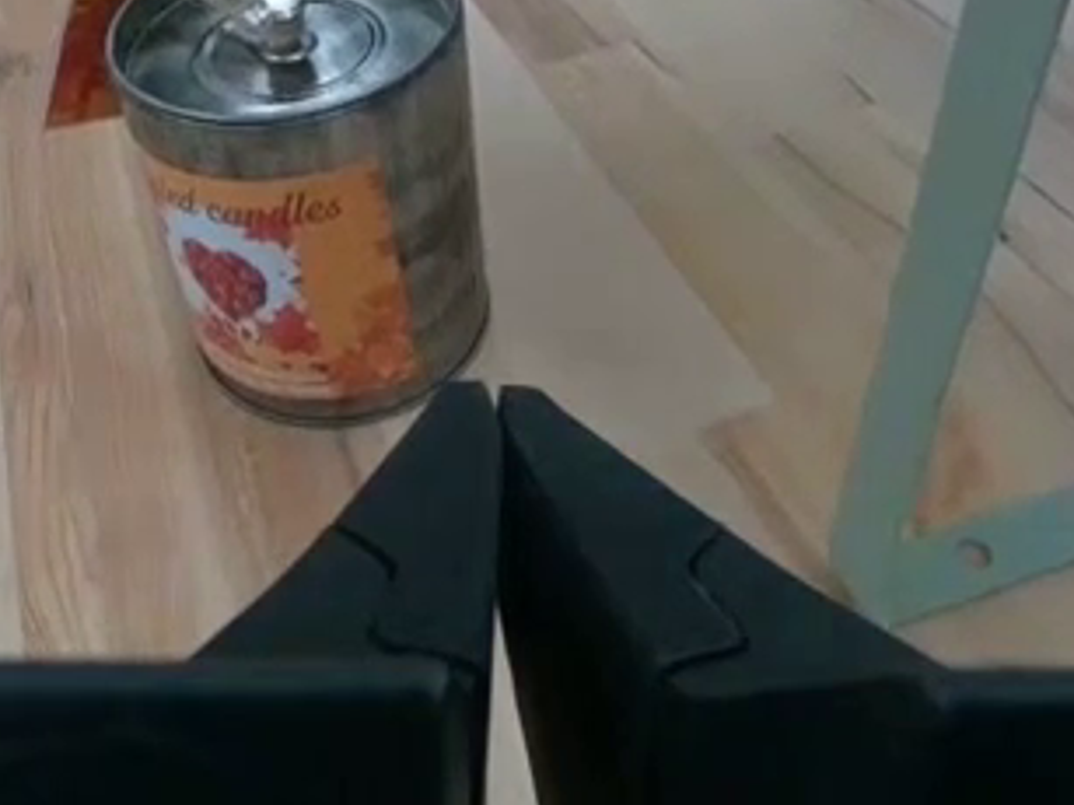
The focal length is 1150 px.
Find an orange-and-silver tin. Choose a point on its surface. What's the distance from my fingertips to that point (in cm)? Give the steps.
Where the fingertips would meet: pixel (500, 435), depth: about 10.9 cm
Orange-and-silver tin: pixel (299, 180), depth: about 22.1 cm
Ahead = object depth - fingertip depth = 22.1 - 10.9 = 11.2 cm
Right of the fingertips: about -2.8 cm
Down from the fingertips: about -3.0 cm
Straight-line distance = sqrt(ahead^2 + right^2 + down^2) = sqrt(11.2^2 + (-2.8)^2 + (-3.0)^2) = 11.9 cm
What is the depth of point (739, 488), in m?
0.243
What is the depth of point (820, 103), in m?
0.338
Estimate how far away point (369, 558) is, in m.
0.069
